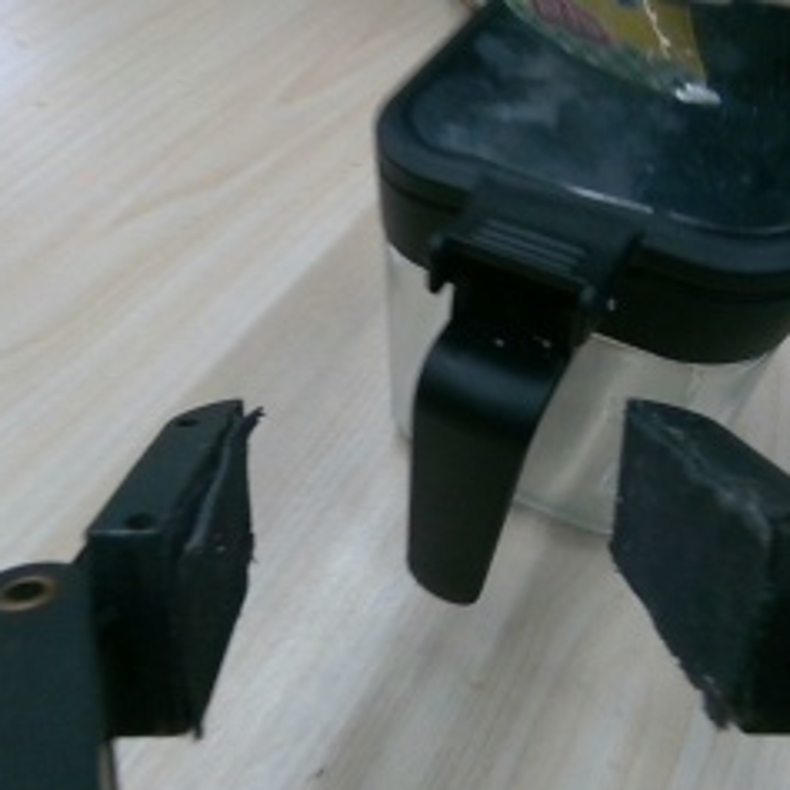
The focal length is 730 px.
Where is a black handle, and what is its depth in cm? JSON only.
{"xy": [531, 268], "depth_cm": 9.7}
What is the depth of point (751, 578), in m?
0.072
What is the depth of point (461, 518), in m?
0.120
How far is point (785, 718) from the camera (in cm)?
7.4
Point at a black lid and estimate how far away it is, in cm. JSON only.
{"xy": [731, 171], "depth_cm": 10.5}
